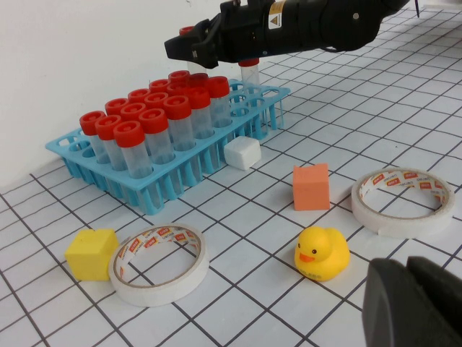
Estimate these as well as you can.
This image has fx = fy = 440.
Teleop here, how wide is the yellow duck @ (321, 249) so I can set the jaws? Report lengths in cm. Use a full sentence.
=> The yellow duck @ (321, 249) is approximately 5.0cm in width.
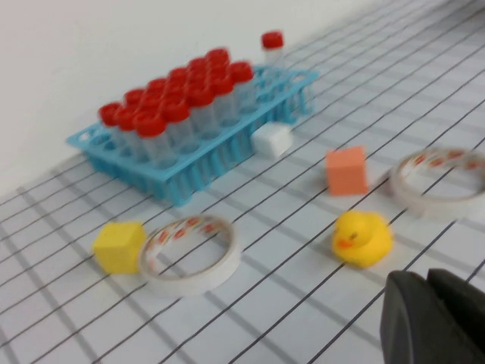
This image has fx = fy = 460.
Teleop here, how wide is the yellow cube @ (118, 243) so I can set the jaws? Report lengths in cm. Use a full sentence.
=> The yellow cube @ (118, 243) is approximately 4.1cm in width.
